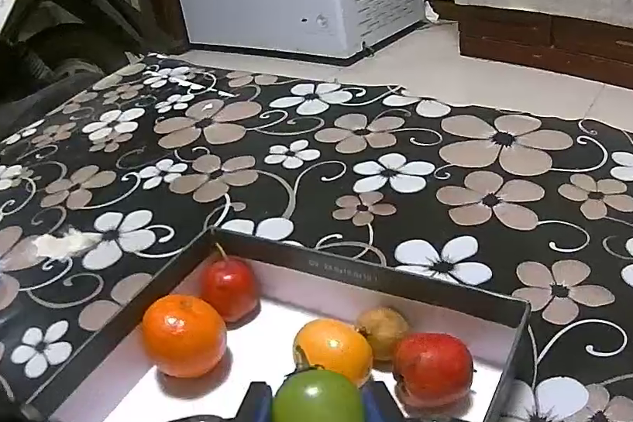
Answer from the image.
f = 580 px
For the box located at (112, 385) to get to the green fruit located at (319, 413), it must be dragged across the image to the right.
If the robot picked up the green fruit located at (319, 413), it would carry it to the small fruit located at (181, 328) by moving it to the left in the frame.
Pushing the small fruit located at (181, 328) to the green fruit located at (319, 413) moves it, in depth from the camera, closer
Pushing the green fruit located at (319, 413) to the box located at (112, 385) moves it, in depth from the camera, farther
